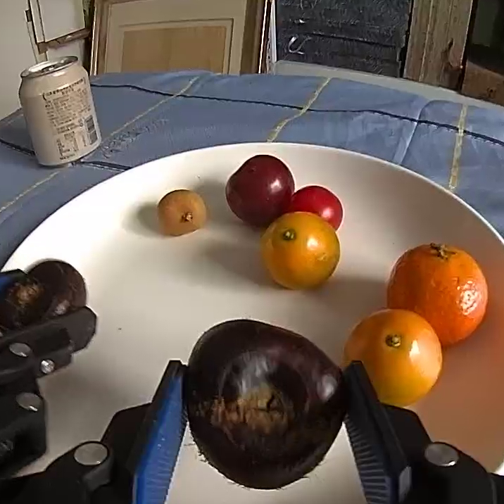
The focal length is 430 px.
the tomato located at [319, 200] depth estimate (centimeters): 23
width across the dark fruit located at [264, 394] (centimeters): 4
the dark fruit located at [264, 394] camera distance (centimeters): 11
